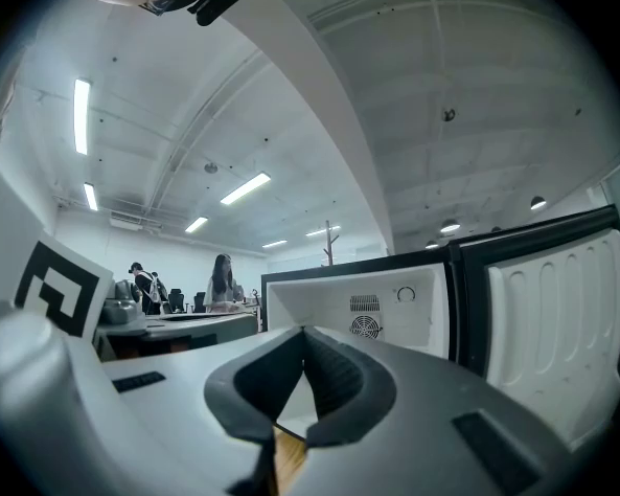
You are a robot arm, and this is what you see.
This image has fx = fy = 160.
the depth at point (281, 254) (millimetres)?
6089 millimetres
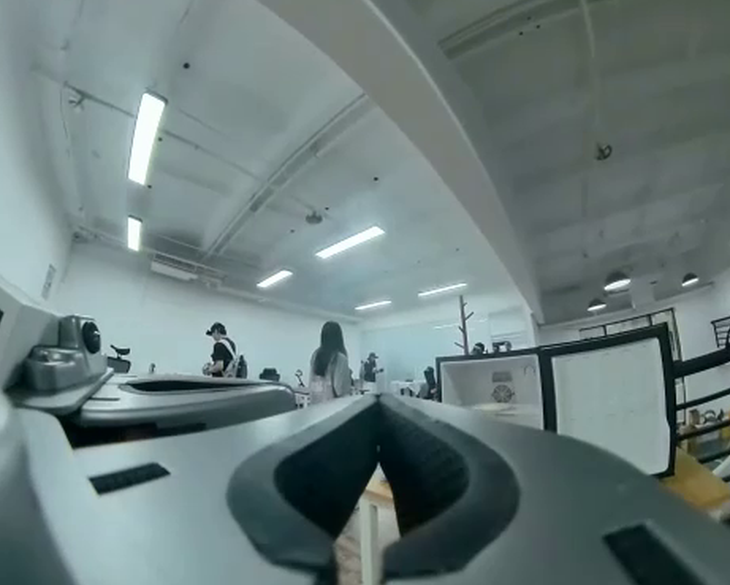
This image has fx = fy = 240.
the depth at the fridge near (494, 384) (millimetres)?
907 millimetres
